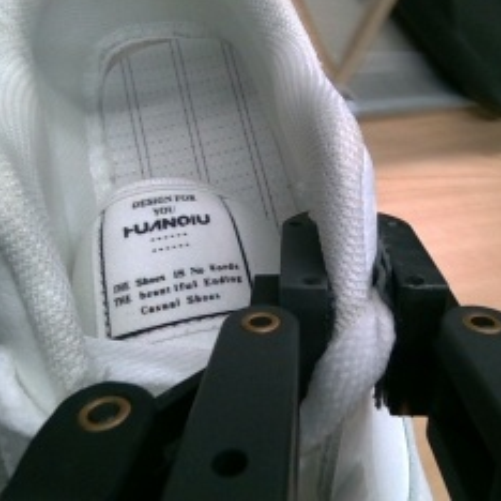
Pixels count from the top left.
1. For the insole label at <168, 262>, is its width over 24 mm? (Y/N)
Y
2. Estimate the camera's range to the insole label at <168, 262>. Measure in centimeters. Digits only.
13
